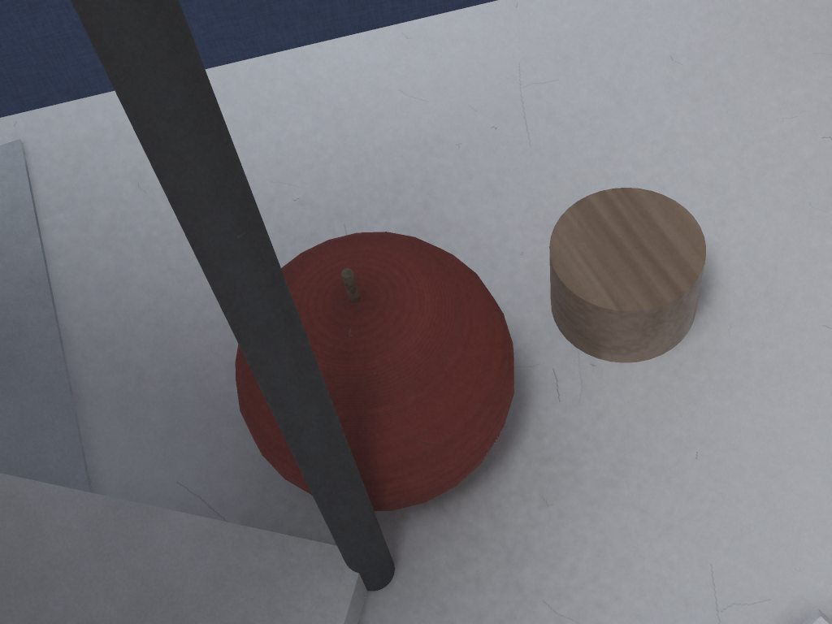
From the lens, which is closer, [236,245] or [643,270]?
[236,245]

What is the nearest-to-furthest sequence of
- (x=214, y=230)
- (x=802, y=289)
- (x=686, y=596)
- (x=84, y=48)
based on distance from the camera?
(x=214, y=230)
(x=686, y=596)
(x=802, y=289)
(x=84, y=48)

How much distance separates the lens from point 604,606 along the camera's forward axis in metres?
0.260

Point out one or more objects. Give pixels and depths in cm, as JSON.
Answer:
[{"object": "cylinder", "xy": [626, 274], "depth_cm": 28.1}]

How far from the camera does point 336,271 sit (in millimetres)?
247

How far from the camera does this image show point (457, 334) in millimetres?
241

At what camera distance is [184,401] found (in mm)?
307

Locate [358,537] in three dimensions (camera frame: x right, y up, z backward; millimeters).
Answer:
(-13, -50, -238)

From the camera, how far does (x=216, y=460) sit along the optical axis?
0.295 meters

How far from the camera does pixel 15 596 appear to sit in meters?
0.263

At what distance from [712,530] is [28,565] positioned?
0.564ft

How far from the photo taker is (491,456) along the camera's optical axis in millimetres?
286

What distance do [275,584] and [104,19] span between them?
0.173 metres

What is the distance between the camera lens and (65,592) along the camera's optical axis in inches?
10.33

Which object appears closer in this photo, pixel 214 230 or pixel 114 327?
pixel 214 230

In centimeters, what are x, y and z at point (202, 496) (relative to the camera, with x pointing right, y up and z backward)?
(-5.8, -5.0, -28.9)

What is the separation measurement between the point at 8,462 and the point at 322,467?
5.29 inches

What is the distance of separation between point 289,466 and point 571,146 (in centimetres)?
15.2
